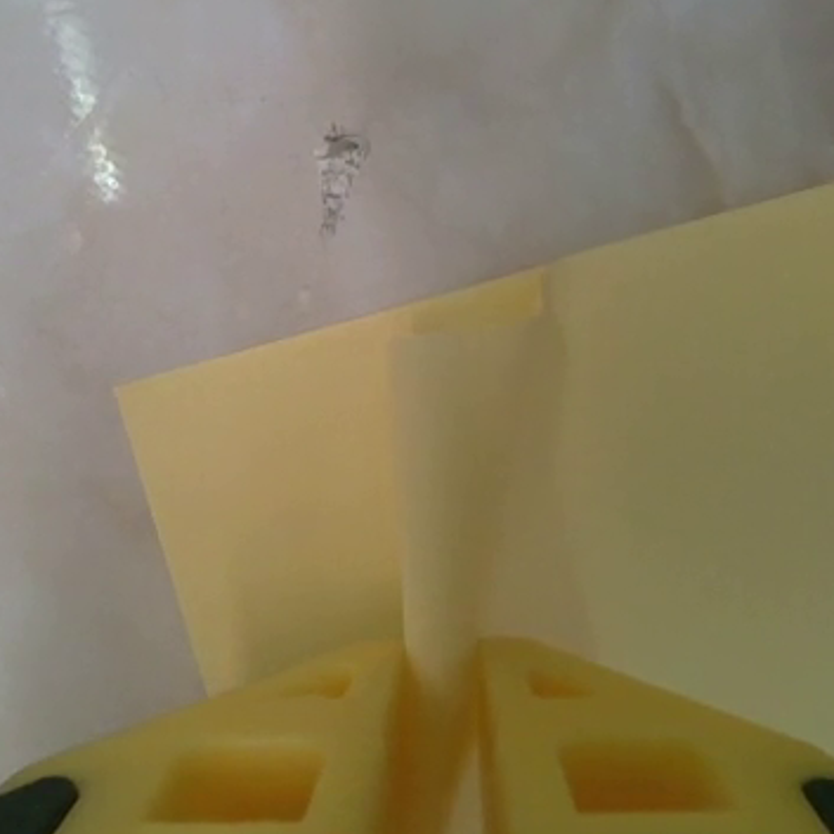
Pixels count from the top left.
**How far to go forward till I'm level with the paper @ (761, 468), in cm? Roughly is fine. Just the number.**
3

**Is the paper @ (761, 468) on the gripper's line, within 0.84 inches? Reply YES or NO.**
NO

